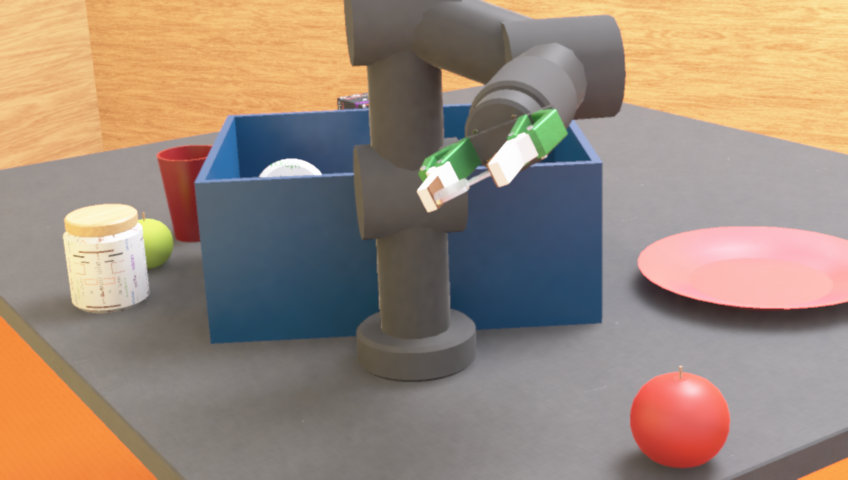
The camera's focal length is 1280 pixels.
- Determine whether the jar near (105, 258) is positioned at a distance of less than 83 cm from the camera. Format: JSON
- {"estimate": false}
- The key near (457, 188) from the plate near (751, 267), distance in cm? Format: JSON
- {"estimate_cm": 66}
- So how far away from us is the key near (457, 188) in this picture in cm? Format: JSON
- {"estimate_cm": 88}
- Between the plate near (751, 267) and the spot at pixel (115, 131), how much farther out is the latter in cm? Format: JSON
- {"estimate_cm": 339}
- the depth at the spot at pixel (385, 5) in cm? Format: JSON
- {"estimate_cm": 109}
